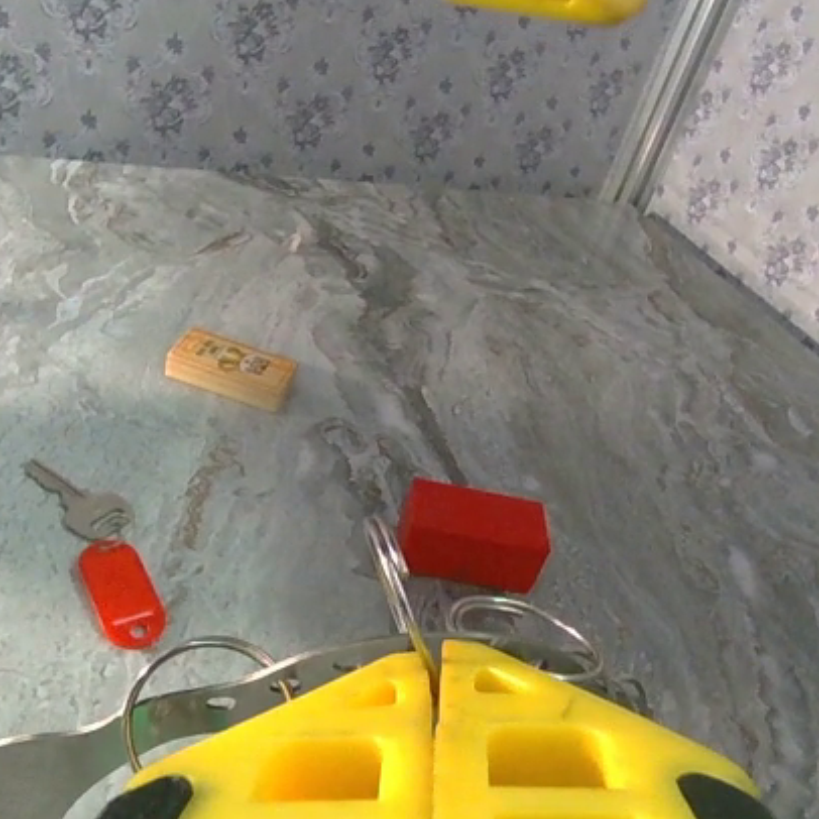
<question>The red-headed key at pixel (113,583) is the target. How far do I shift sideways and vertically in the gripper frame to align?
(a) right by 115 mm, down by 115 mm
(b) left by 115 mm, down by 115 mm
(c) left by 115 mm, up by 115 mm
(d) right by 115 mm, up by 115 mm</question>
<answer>b</answer>
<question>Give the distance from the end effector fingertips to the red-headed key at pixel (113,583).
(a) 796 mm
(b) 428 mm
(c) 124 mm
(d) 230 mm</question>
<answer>d</answer>
